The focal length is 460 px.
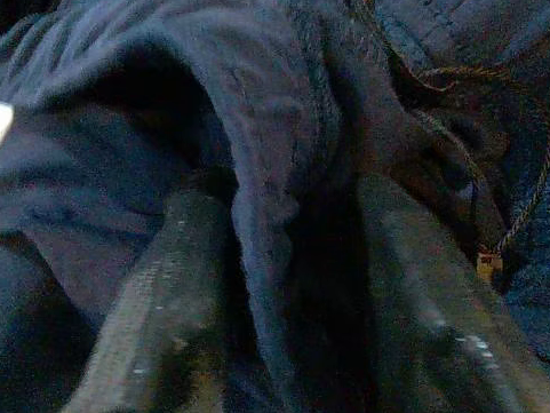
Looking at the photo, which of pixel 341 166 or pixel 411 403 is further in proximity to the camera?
pixel 341 166

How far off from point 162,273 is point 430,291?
0.036m

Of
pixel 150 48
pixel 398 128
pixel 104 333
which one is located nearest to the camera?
pixel 104 333

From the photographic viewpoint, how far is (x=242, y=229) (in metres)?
0.067

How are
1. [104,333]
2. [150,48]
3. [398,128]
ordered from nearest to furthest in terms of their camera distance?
[104,333], [150,48], [398,128]

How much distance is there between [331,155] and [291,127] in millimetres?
23

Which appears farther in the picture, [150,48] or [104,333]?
[150,48]

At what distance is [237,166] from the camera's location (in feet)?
0.208

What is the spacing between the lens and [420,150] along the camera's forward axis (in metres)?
0.110

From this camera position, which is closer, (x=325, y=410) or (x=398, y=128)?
(x=325, y=410)

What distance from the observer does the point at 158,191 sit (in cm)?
9.5

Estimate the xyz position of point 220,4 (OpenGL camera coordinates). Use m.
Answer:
(-0.010, 0.036, -0.080)

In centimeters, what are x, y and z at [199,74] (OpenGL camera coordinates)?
(-1.1, 2.0, -6.8)

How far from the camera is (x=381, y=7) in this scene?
0.112 metres

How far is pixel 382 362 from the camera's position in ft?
0.236

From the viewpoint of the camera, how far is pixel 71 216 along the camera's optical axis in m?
0.096

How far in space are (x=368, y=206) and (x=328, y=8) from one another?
4.7 centimetres

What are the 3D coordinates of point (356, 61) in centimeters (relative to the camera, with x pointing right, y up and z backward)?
(1.7, 3.1, -9.8)

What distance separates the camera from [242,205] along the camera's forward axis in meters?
0.065

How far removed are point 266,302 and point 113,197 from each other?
45 millimetres

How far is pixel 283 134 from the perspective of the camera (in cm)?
7.3

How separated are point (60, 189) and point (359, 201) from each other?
2.46 inches

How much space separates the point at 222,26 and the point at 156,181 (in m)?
0.036
